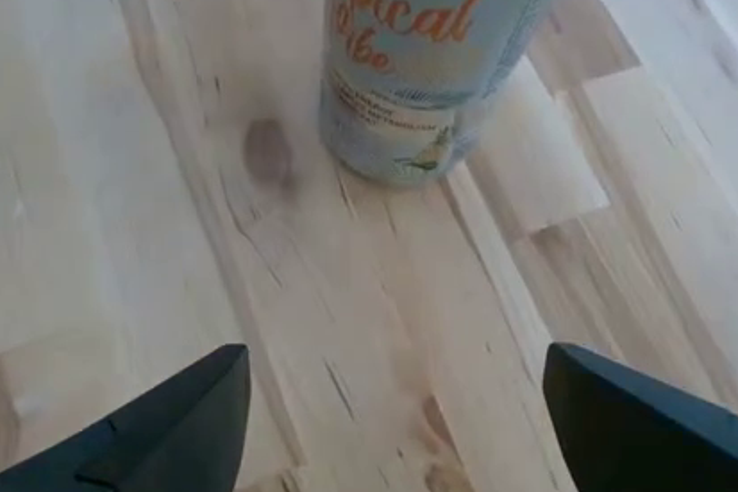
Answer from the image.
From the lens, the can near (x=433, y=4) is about 12.7 cm away.
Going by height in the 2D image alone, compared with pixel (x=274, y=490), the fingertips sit higher.
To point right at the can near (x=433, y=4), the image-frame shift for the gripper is up.
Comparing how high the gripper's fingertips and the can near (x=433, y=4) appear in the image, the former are lower.
